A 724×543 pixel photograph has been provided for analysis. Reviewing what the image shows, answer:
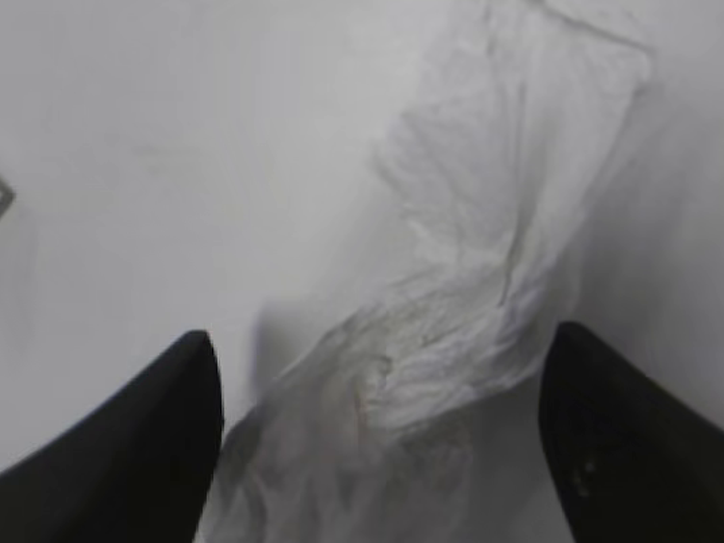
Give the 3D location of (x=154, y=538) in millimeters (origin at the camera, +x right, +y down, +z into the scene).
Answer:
(-28, 36, 92)

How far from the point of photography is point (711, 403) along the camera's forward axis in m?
0.126

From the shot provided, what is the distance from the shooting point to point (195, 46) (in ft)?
0.425

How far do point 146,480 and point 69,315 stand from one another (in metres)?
0.069

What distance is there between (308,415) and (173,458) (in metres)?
0.040

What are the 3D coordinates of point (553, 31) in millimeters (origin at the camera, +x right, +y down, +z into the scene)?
(35, -43, 117)

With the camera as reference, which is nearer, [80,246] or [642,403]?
[642,403]

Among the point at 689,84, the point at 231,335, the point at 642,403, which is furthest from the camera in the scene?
the point at 231,335

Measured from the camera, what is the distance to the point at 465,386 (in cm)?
12.9

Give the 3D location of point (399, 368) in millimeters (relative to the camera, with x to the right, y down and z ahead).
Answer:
(7, 19, 128)

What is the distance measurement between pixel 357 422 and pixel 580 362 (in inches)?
1.91

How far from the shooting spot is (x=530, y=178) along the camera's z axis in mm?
123

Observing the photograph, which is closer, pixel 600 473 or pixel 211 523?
pixel 600 473

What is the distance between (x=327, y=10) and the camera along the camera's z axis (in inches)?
4.87

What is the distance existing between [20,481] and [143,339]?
0.225 ft

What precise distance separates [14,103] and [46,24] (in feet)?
0.057

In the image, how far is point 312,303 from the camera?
13.6 cm

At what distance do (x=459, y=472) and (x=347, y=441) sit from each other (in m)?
0.024

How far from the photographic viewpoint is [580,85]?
0.118 metres

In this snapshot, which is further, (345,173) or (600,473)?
(345,173)

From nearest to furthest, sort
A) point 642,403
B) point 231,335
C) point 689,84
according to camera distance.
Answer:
point 642,403 < point 689,84 < point 231,335

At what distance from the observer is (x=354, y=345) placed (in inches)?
5.23

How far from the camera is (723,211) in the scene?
4.67 inches
